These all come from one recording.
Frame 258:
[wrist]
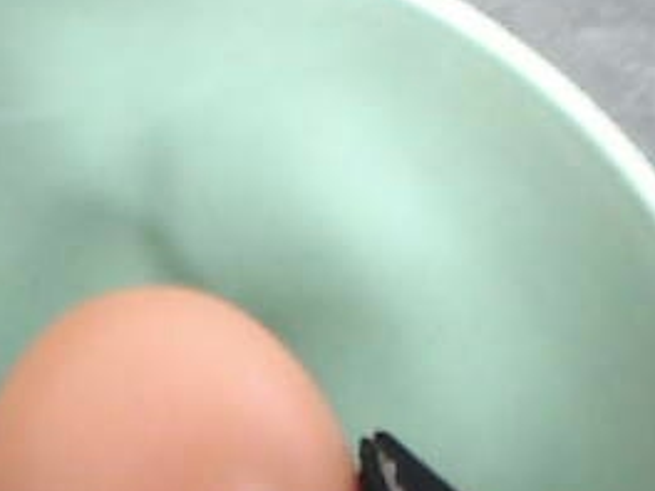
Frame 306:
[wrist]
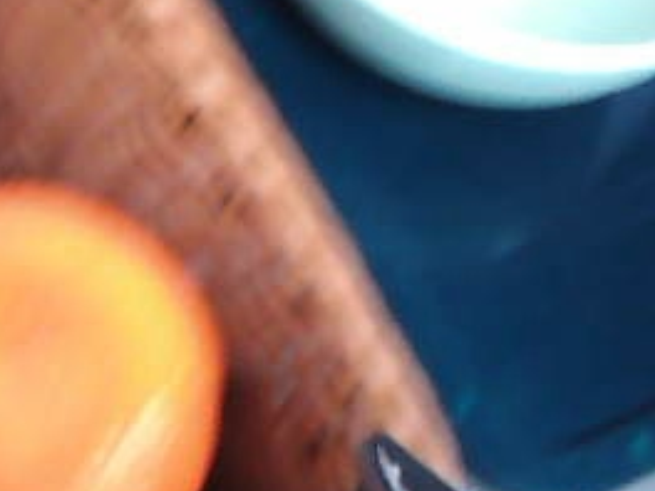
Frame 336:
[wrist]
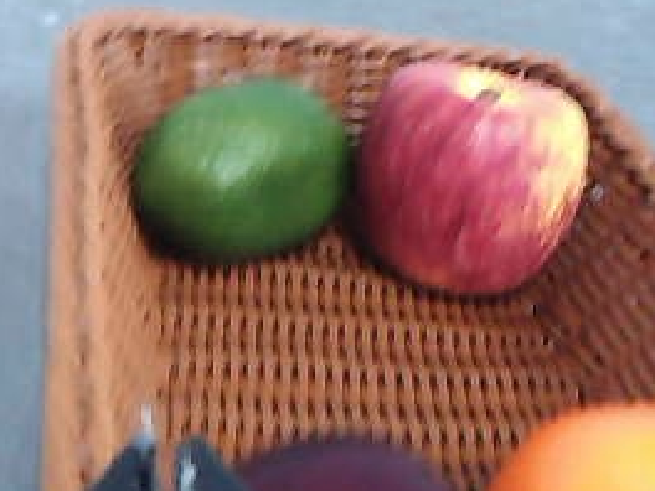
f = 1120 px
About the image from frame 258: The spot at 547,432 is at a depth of 14.9 centimetres.
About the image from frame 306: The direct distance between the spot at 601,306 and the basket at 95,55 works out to 14.2 centimetres.
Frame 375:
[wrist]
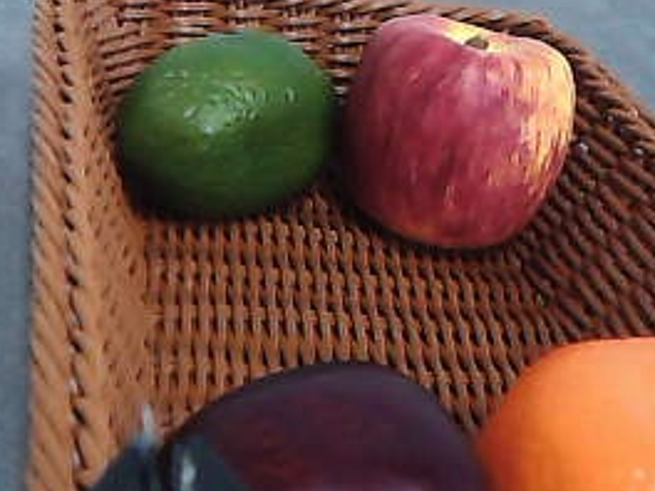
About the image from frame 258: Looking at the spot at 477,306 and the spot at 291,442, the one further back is the spot at 477,306.
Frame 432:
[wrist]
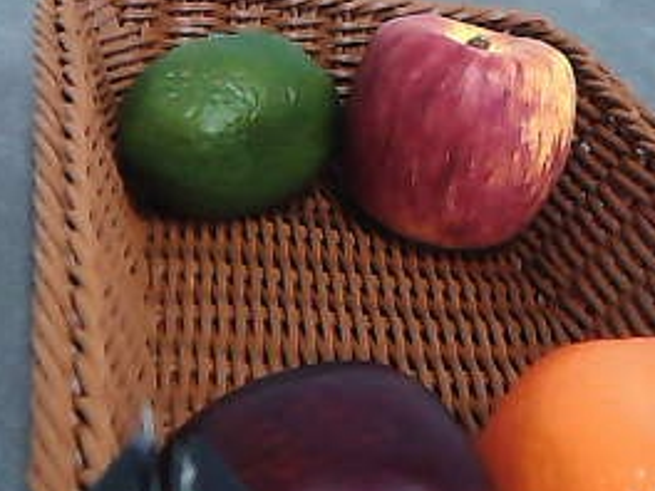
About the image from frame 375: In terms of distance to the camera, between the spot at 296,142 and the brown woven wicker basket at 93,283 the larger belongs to the spot at 296,142.
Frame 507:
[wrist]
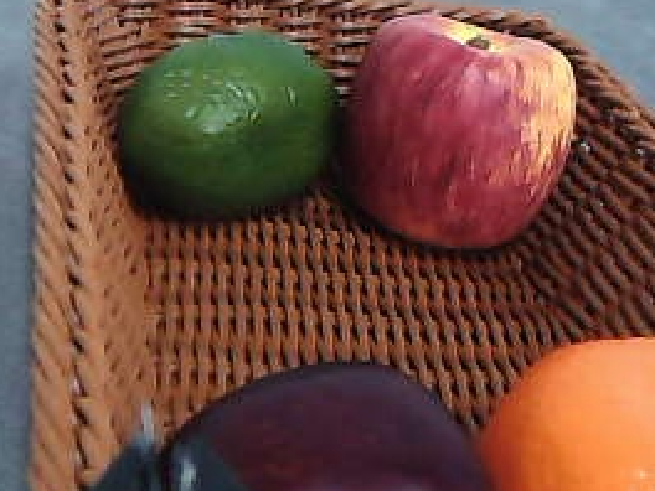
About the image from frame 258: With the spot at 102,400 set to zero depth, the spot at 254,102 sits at 4.9 centimetres.
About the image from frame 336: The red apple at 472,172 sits 34.6 centimetres from the camera.
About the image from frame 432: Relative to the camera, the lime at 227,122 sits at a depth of 33.4 centimetres.
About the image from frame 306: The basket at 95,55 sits 23.5 centimetres from the camera.
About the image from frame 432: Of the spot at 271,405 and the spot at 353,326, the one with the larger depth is the spot at 353,326.
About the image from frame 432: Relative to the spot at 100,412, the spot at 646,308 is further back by 13.1 centimetres.
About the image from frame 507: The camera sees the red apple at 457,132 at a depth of 34.2 centimetres.
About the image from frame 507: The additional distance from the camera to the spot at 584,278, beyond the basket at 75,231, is 11.1 centimetres.
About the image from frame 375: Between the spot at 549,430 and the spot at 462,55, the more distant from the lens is the spot at 462,55.
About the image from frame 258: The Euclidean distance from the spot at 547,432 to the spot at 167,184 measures 6.1 centimetres.
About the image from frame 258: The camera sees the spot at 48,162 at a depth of 15.3 centimetres.
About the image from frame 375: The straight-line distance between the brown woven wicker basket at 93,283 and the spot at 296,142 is 12.8 centimetres.
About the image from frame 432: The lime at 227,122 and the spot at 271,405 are 13.9 centimetres apart.
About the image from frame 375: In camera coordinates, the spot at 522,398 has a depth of 25.3 centimetres.
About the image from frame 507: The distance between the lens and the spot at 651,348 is 26.0 centimetres.
